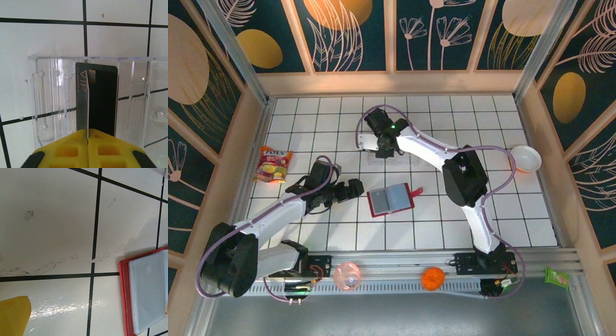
[INFO] lateral correction for the card holder at (x=160, y=287) (cm; positive means right): 8.5
